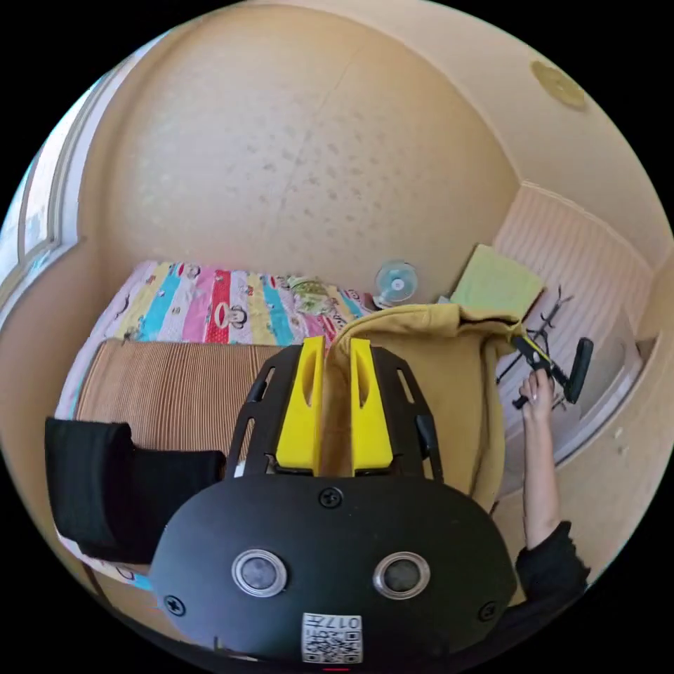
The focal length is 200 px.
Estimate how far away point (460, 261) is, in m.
2.198
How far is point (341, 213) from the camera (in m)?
1.430
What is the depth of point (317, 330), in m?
1.218
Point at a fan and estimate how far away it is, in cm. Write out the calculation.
Position in the image: (397, 281)
Edge pixels: (376, 284), (417, 284)
Apparent span = 417 - 376 = 41 px
Actual span: about 38.1 cm
Distance = focal length * actual span / apparent span = 200 * 38.1 / 41 = 185.9 cm
